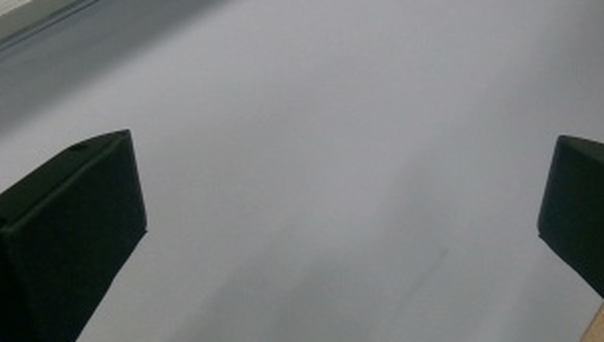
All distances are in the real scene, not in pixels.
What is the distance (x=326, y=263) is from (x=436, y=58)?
0.349 feet

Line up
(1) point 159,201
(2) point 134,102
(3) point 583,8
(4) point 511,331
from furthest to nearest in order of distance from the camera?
1. (3) point 583,8
2. (2) point 134,102
3. (1) point 159,201
4. (4) point 511,331

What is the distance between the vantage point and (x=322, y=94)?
0.581ft

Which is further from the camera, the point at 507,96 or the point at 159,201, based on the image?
the point at 507,96

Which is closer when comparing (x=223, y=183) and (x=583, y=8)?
(x=223, y=183)

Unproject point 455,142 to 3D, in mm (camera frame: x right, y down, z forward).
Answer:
(59, -11, 164)

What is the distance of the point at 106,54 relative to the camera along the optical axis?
0.622 feet

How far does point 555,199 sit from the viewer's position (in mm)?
88

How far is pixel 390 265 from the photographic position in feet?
0.455

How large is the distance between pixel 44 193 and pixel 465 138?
14.2 centimetres

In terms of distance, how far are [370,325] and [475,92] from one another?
0.106 meters

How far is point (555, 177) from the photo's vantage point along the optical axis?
8.8cm

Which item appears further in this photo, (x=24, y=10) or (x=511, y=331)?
(x=24, y=10)

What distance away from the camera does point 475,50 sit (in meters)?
0.190

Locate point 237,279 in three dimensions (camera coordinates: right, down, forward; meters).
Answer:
(-0.020, 0.034, 0.137)

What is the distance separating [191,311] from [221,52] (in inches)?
4.37

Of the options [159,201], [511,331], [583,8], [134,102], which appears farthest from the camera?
[583,8]

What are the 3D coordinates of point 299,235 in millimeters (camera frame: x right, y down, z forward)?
(-1, 21, 144)

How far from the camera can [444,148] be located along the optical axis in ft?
0.533

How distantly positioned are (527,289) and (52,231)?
13.1 centimetres

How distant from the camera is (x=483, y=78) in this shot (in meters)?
0.181

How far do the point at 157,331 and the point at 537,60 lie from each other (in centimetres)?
18.5

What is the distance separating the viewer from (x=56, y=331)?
71 millimetres
